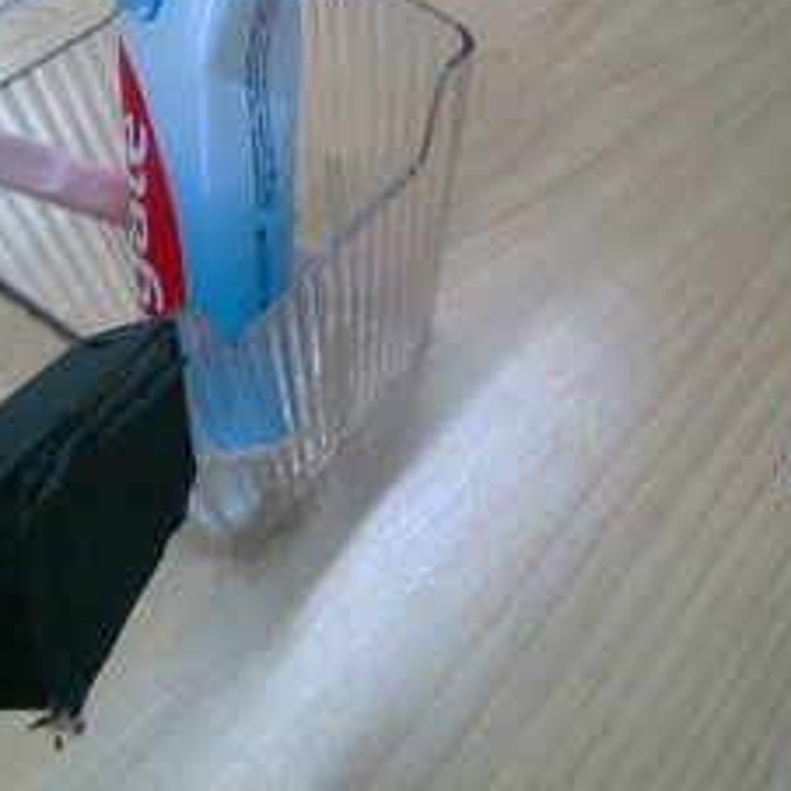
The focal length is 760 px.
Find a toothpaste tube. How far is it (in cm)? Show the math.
Location: (208, 1)
Edge pixels: (131, 203), (292, 203)
Apparent size = 292 − 131 = 161 px
Real size ≈ 3.7 cm
Distance from the camera = focal length × real size ÷ apparent size = 760 × 3.7 ÷ 161 = 17.5 cm
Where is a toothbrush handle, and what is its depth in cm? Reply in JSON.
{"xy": [29, 166], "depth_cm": 16.9}
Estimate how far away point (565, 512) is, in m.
0.22
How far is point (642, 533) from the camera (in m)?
0.22
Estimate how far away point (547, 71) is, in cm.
33.6
